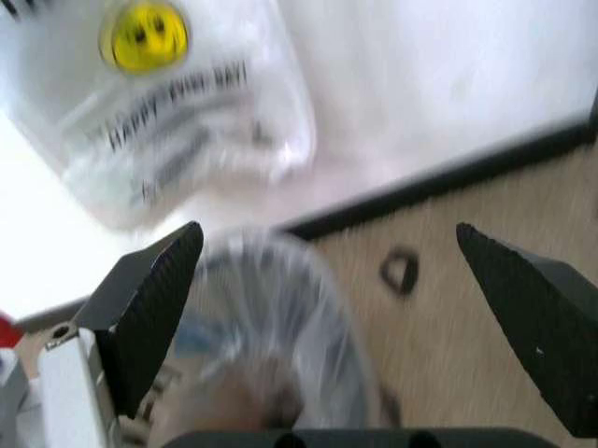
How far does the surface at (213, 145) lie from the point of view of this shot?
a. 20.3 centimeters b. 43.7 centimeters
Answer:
b.
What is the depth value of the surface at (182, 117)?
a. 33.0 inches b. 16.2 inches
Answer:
b.
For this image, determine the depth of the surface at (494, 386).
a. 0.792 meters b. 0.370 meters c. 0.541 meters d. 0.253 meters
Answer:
b.
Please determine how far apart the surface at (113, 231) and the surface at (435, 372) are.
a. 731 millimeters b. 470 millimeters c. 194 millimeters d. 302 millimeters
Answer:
b.
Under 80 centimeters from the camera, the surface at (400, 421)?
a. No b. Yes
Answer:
b.
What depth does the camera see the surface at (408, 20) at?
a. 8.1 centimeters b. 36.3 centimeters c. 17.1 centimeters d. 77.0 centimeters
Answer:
b.
